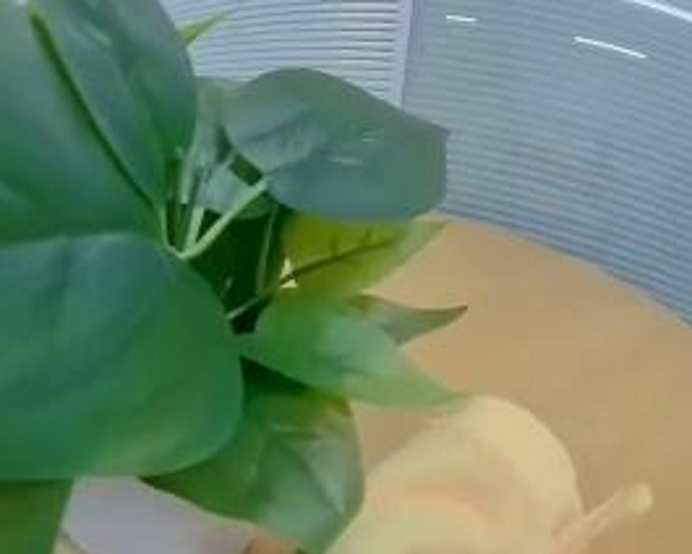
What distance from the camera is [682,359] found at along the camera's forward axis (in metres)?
0.380

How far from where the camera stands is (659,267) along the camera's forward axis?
2.630 ft

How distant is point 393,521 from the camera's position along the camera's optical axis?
0.090m

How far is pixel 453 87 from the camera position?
0.868 metres

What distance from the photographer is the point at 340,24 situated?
903 mm

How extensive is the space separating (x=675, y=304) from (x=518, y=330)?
74.0 cm

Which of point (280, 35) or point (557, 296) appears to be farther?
point (280, 35)

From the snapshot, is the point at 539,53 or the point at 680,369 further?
the point at 539,53

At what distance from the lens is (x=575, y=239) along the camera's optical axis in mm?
862

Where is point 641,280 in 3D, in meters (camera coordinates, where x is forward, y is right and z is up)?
(0.826, 0.691, 0.020)

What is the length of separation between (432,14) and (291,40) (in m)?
0.340

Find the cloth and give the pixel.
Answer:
(468, 487)

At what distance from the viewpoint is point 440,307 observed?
41.2cm

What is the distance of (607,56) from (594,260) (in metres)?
0.444

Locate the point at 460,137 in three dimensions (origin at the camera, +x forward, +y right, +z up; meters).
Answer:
(0.894, 0.258, 0.322)

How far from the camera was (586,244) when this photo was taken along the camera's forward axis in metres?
0.857

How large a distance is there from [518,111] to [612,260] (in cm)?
39.4

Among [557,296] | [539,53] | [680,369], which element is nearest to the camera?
[680,369]
